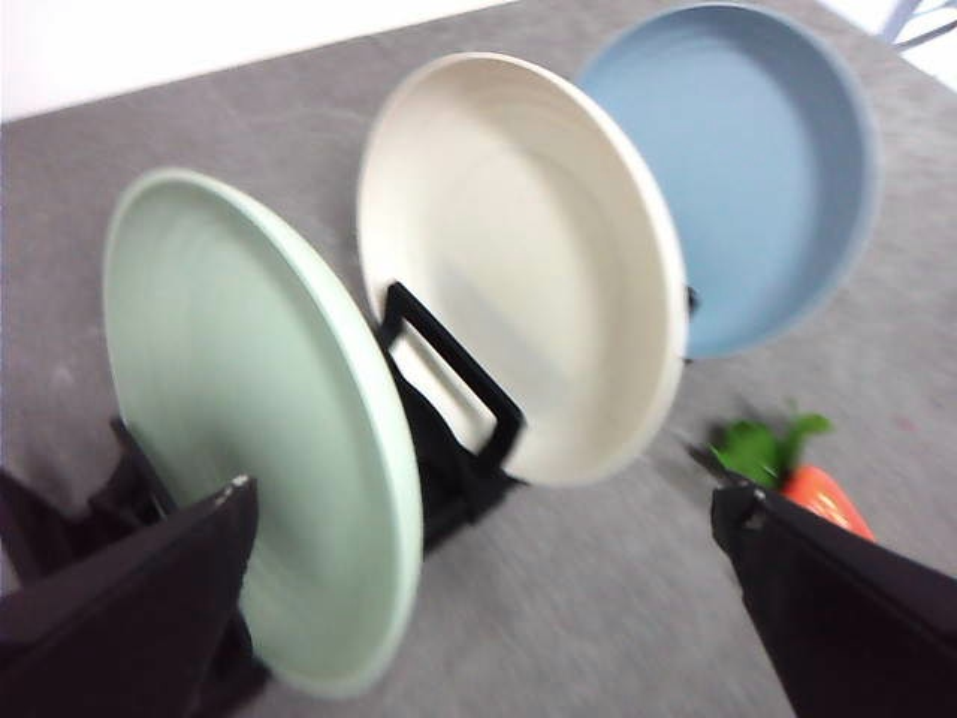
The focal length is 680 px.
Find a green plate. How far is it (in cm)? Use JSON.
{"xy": [247, 425], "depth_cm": 27.1}
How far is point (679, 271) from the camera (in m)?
0.260
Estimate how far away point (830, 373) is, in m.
0.486
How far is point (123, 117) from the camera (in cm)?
52.5
